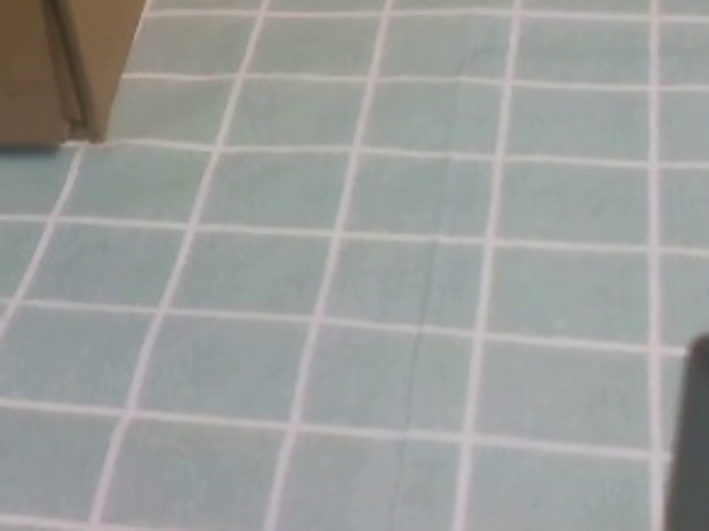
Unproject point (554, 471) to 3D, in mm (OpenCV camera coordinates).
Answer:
(52, 54, 399)

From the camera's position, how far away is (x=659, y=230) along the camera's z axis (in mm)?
464

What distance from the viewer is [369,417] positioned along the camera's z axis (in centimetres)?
41.6

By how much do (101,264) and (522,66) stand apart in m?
0.168

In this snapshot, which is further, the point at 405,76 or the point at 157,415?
the point at 405,76

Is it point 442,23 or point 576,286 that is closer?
point 576,286

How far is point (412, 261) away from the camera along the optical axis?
46.0 cm

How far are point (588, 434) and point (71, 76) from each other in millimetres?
212

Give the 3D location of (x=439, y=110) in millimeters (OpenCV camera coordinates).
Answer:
(30, -54, 514)

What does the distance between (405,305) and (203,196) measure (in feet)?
0.280

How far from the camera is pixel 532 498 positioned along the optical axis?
394 millimetres

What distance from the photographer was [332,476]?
402 mm

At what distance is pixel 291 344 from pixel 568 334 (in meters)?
0.080

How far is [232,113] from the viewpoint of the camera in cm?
52.1

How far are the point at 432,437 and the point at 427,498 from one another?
20 mm

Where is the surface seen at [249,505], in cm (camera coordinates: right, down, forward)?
(-2.8, 6.4, 39.7)

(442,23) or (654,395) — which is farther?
(442,23)

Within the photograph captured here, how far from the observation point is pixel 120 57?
0.536m

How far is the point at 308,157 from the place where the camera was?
50.0 centimetres

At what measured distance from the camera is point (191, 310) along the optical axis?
451 mm

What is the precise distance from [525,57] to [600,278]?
0.115m
